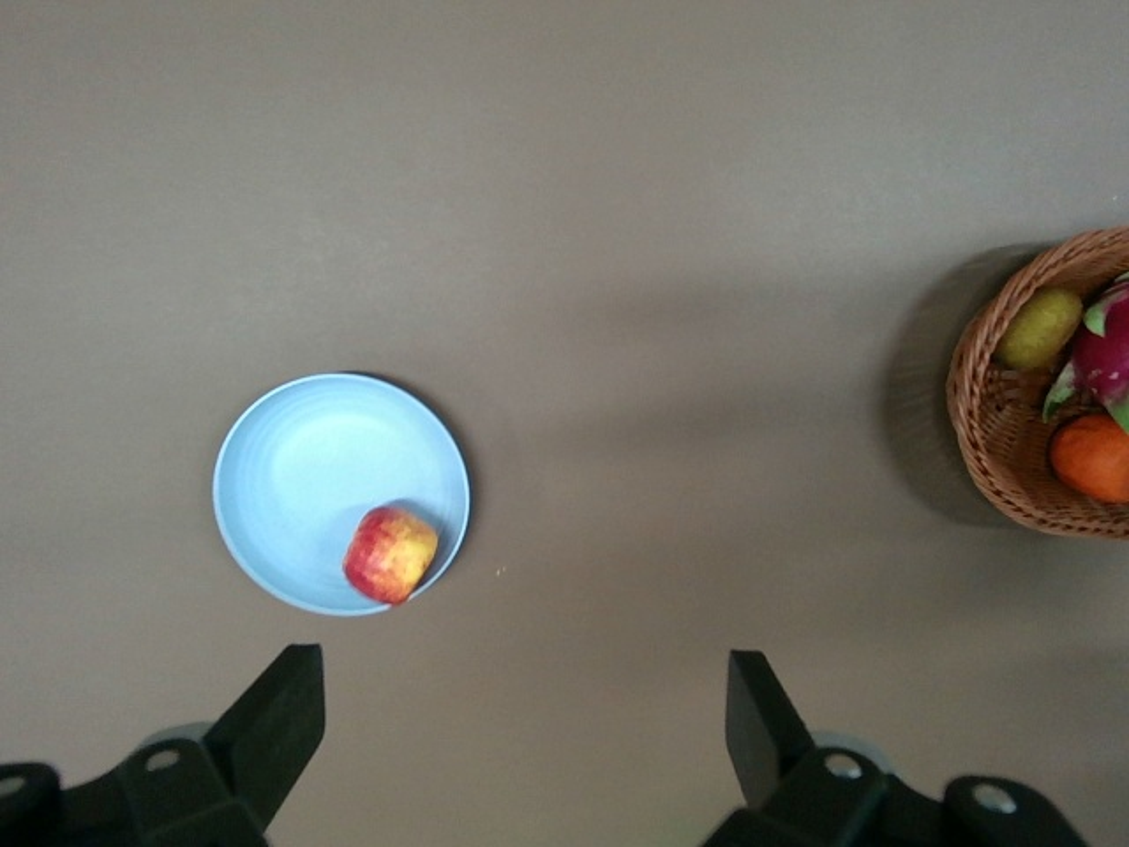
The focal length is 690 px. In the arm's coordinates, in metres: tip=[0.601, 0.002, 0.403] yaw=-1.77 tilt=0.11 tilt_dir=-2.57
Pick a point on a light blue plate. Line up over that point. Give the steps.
Light blue plate: at (302, 466)
Where the gripper would land: (520, 426)
Error right in the image ≈ -0.176 m
Error up in the image ≈ -0.027 m
Image right, in the arm's axes = (cos(yaw), sin(yaw)) = (cos(-1.77), sin(-1.77)) = (-0.198, -0.980)
Image up, in the arm's axes = (-sin(yaw), cos(yaw)) = (0.980, -0.198)
Move = error right × image right + error up × image up = -0.176 × (-0.198, -0.980) + (-0.027) × (0.980, -0.198) = (0.008, 0.178) m
Target = tip + move = (0.601, 0.002) + (0.008, 0.178) = (0.609, 0.180) m
Distance to move = √(0.008² + 0.178²) = 0.178 m
Lined up already (within 0.02 m)? 0.178 ≥ 0.02, so no
